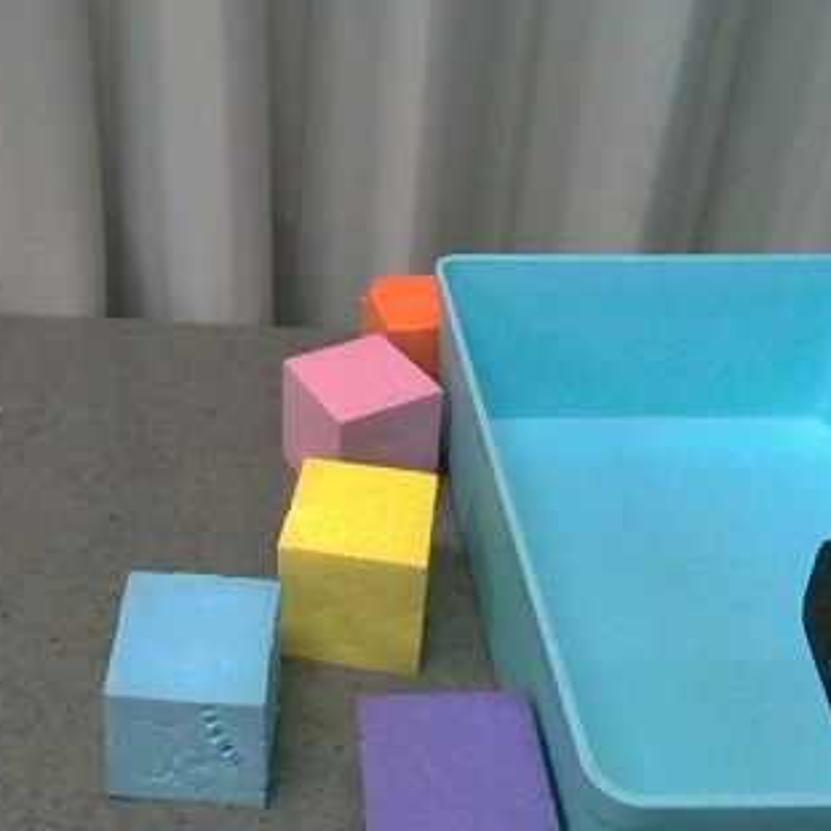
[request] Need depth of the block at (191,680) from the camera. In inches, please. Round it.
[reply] 15in.
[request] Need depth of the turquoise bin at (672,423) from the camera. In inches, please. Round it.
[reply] 24in.
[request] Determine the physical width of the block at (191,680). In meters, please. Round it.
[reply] 0.06m.
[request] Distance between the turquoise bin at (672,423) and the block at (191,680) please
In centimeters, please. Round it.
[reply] 35cm.
